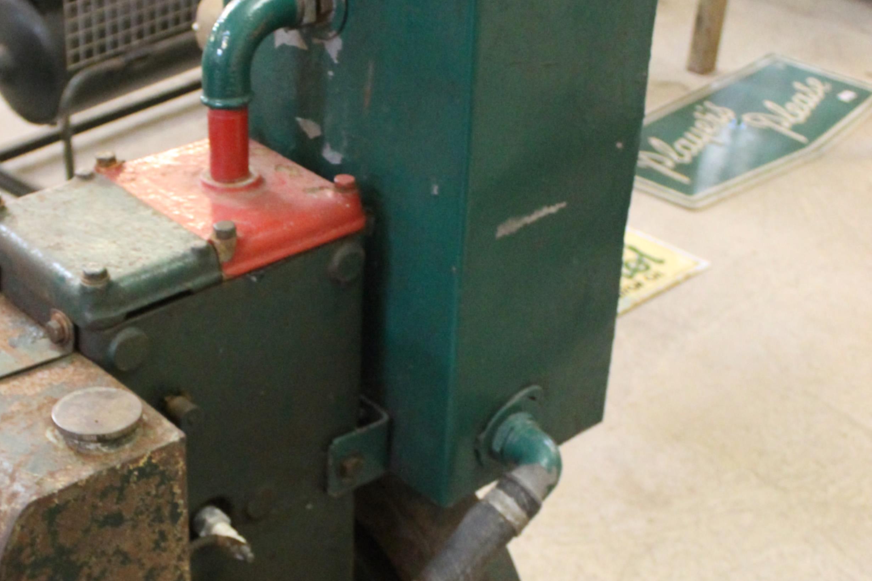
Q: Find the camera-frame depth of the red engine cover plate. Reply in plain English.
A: Somewhere near 191 cm.
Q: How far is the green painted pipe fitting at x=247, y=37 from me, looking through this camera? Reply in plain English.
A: Looks like 186 cm.
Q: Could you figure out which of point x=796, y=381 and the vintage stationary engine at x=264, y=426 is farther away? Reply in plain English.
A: Point x=796, y=381 is deeper.
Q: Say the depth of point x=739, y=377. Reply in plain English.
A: Looks like 334 cm.
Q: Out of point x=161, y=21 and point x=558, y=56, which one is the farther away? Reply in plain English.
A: Looks like point x=161, y=21.
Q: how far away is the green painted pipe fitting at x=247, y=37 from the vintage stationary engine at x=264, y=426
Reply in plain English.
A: Straight line: 37 cm.
